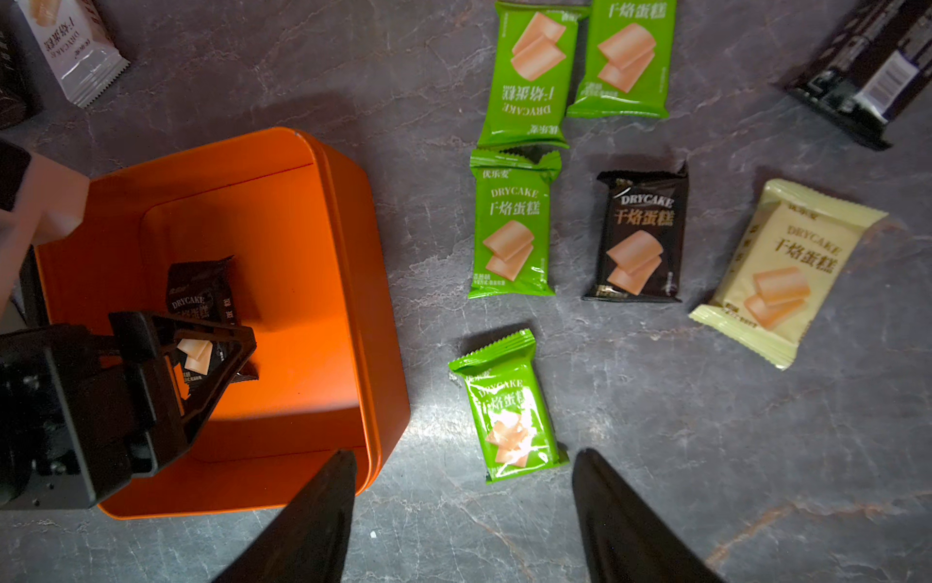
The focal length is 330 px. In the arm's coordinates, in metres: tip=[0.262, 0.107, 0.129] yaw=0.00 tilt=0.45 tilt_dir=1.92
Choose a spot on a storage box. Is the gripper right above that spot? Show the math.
Storage box: at (389, 354)
Where the gripper would land: (490, 366)
Offset right in the image ≈ -0.062 m
Offset up in the image ≈ 0.006 m
Image right, in the arm's axes = (cos(yaw), sin(yaw)) = (cos(0.00), sin(0.00)) = (1.000, 0.000)
Image up, in the arm's axes = (-sin(yaw), cos(yaw)) = (0.000, 1.000)
Move = offset right · image right + offset up · image up = -0.062 · (1.000, 0.000) + 0.006 · (0.000, 1.000) = (-0.062, 0.006) m
Goal = tip + move = (0.262, 0.107) + (-0.062, 0.006) = (0.200, 0.113) m
Distance to move = √((-0.062)² + 0.006²) = 0.062 m
Lined up (within 0.02 m)? 0.062 ≥ 0.02, so no
